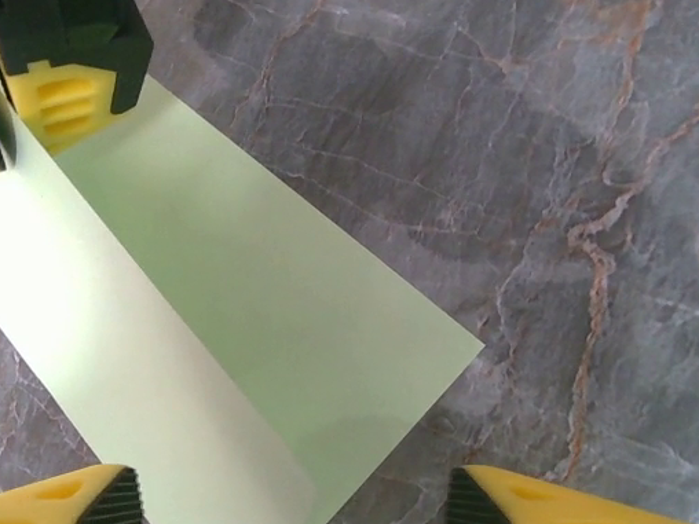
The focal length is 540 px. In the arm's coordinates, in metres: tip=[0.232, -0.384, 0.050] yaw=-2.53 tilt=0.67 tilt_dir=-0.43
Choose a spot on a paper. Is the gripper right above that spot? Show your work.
Paper: at (252, 413)
Where the gripper would land: (355, 452)
Offset right in the image: about -0.028 m
Offset up in the image: about 0.009 m
Image right, in the arm's axes = (cos(yaw), sin(yaw)) = (cos(-2.53), sin(-2.53)) = (-0.819, -0.574)
Image up, in the arm's axes = (-sin(yaw), cos(yaw)) = (0.574, -0.819)
Move = offset right * image right + offset up * image up = -0.028 * (-0.819, -0.574) + 0.009 * (0.574, -0.819) = (0.028, 0.009) m
New position = tip + move = (0.232, -0.384) + (0.028, 0.009) = (0.260, -0.375) m
Distance to move = sqrt(0.028^2 + 0.009^2) = 0.029 m
Lined up (within 0.02 m)? 0.029 >= 0.02, so no
